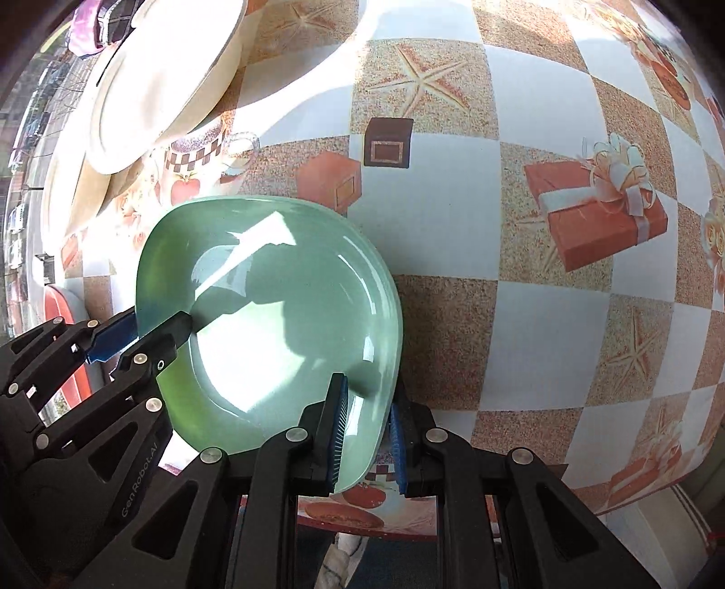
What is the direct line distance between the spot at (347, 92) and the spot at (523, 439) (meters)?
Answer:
0.240 m.
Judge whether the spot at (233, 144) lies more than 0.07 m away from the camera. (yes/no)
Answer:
Yes.
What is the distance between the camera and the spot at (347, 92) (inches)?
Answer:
5.0 in.
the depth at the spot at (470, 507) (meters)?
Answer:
0.050 m.
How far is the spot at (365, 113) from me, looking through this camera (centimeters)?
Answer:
12.9 cm.
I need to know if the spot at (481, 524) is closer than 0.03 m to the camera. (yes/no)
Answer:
No.
